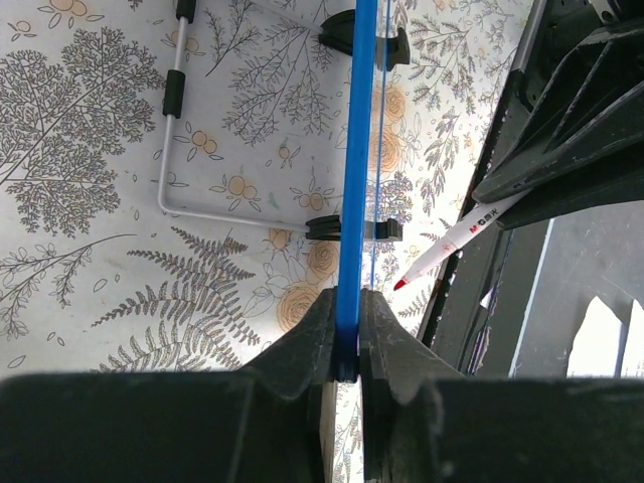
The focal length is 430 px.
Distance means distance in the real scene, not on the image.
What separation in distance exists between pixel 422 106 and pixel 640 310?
18.68 inches

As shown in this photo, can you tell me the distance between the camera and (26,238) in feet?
0.765

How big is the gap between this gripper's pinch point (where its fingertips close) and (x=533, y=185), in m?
0.088

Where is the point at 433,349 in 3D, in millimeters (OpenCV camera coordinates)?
(100, 97, 380)

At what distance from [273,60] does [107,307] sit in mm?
192

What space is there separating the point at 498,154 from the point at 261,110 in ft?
0.853

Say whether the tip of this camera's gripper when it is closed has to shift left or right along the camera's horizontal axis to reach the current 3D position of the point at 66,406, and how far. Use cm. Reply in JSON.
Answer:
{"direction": "left", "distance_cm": 3.0}

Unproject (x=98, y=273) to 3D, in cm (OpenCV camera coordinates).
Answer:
(-12.3, 1.8, 24.9)

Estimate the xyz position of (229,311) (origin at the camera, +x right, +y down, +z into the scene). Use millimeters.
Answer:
(-59, 45, 286)

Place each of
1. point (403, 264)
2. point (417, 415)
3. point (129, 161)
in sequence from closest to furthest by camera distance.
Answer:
point (417, 415)
point (129, 161)
point (403, 264)

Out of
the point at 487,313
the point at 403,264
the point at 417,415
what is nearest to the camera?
the point at 417,415

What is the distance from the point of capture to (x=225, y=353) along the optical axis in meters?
0.284

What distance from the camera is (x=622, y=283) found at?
1.868 ft

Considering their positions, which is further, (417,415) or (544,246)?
(544,246)

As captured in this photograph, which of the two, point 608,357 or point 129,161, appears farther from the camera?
point 608,357

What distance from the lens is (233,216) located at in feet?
0.935

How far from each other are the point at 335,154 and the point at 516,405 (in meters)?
0.309

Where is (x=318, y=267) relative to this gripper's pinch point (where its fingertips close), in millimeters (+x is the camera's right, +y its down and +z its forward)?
(-13, -1, 171)

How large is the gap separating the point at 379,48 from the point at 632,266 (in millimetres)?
517

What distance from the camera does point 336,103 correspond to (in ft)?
1.087

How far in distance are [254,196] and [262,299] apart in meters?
0.069

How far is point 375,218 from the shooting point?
34.9 cm

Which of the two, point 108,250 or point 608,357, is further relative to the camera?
point 608,357

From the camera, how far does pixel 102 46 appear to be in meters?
0.252

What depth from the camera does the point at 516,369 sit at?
43.9 cm

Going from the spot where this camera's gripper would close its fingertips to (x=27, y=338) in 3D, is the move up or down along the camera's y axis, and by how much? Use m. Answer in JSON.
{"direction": "down", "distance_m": 0.029}

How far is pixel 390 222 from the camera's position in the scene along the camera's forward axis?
306mm
